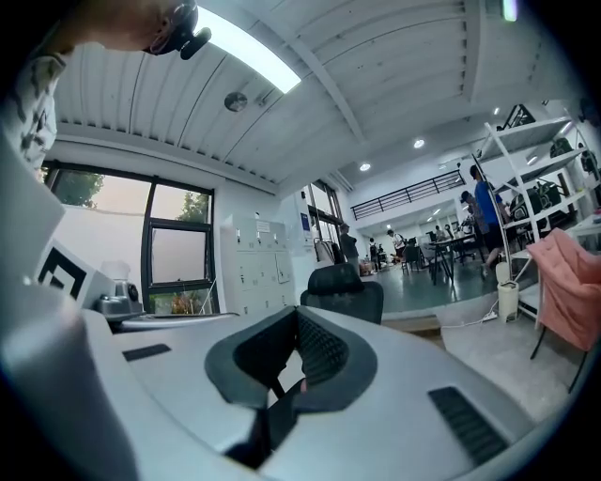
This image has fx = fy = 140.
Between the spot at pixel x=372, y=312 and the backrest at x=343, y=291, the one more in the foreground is the spot at pixel x=372, y=312.
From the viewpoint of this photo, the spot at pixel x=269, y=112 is 1.34m away.
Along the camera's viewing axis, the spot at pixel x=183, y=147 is 1.47m out.
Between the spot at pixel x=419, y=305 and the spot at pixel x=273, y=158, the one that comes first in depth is the spot at pixel x=419, y=305.
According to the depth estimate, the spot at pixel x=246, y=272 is 1.54m from the camera.
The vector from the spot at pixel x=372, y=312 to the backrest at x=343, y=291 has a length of 0.20m.
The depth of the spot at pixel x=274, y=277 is 1.82m.
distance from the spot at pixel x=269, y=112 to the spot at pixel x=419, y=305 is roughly 3.11m
